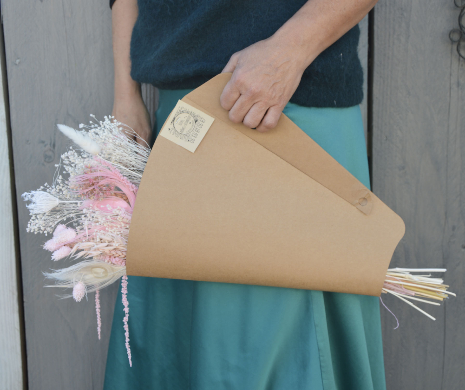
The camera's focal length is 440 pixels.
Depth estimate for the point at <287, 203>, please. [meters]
0.58 m.
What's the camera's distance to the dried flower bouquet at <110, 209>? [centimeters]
61 cm.
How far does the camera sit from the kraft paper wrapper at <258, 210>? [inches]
23 in.
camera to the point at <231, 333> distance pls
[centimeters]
62 cm.
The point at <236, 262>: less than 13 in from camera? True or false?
False.
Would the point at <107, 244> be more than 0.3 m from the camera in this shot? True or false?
True.
